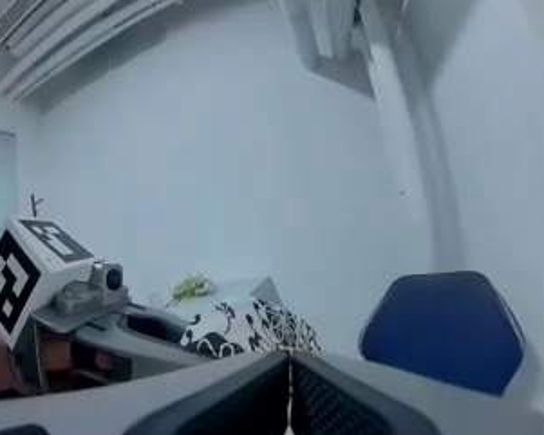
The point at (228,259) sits 1740 mm from the camera.
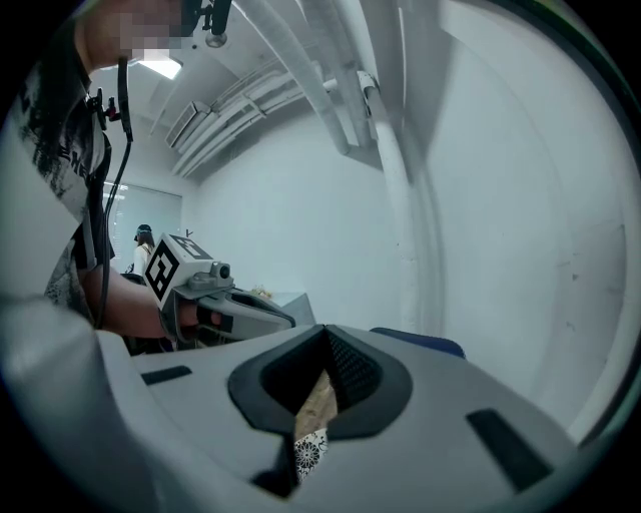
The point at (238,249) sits 1718 mm from the camera.
